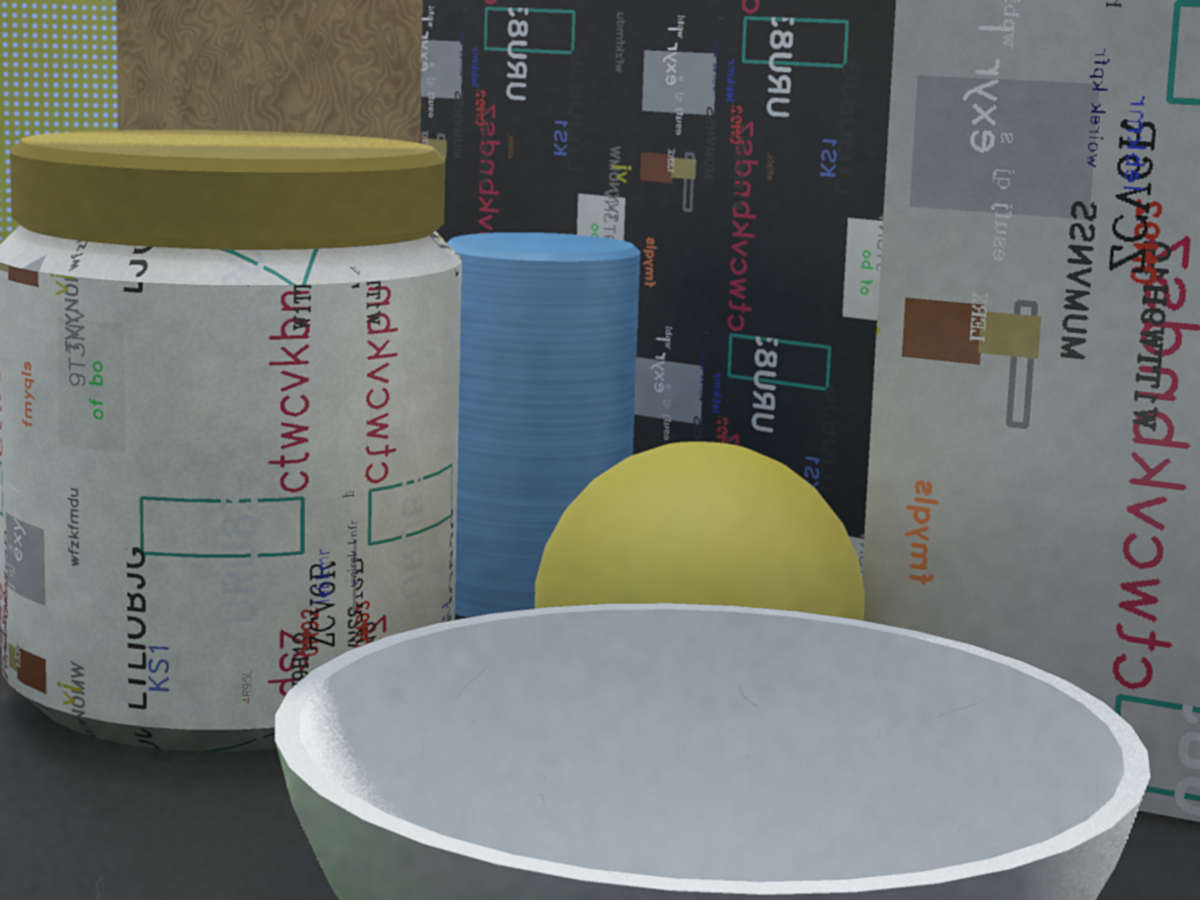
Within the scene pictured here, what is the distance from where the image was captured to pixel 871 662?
1.044 feet

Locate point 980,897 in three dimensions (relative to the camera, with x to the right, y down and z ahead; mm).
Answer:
(40, 47, 231)

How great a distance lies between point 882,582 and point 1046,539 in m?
0.030

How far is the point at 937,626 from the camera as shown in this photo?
0.369m

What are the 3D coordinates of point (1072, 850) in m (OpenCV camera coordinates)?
(0.052, 0.044, 0.237)

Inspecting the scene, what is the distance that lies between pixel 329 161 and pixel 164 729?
0.327 ft

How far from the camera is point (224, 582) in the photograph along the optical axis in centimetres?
36.2

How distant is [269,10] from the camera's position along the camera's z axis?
0.962 m

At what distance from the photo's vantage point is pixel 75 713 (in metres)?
0.372

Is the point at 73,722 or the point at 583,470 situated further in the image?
the point at 583,470

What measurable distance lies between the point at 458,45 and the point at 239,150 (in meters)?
0.155

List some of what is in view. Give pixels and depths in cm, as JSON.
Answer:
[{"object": "cylinder", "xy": [536, 398], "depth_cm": 44.1}]

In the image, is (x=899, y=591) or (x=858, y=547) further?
(x=858, y=547)

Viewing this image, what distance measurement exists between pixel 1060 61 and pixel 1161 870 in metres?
0.127

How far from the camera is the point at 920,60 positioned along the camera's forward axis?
0.354m

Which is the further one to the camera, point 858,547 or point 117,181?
point 858,547

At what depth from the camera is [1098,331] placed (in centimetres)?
34.8

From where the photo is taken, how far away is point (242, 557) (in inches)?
14.25
